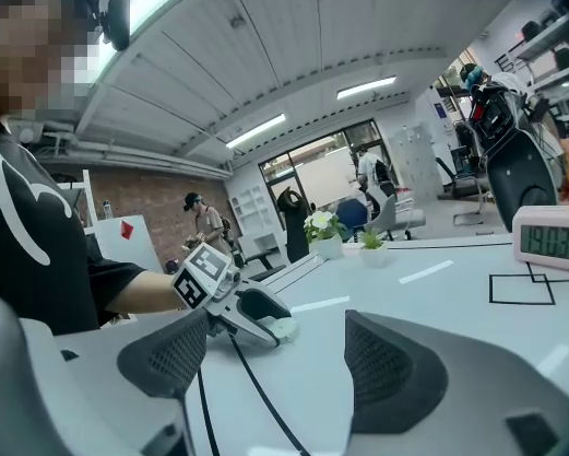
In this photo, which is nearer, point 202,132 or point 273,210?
point 202,132

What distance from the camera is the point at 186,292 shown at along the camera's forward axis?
0.21 m

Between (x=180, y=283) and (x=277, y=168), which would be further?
(x=277, y=168)

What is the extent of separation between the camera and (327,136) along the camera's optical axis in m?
4.06

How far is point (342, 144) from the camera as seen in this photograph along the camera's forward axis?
4.06 meters

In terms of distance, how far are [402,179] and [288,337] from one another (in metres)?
4.69

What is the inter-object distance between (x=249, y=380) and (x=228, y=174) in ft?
14.98

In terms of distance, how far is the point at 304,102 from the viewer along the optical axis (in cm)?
290.9

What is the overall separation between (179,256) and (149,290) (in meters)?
2.67

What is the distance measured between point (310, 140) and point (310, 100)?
1.27 metres

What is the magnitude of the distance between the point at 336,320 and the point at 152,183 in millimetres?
3253

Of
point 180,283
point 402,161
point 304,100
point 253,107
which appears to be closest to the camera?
point 180,283

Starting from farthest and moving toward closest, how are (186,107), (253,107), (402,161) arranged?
(402,161), (253,107), (186,107)

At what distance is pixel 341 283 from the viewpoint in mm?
350

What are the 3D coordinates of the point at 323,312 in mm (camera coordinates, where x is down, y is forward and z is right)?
(150, 276, 73)

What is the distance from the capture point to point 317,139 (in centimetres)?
410.1

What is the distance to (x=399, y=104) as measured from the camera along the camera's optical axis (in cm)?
342.1

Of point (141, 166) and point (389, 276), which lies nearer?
point (389, 276)

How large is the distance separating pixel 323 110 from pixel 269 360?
14.986ft

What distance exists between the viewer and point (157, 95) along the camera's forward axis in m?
1.39

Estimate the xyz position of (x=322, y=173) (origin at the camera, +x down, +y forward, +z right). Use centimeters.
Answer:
(-145.6, 428.4, 103.1)

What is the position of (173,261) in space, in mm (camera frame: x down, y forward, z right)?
(479, 2005, -1566)

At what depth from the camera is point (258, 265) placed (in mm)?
3820
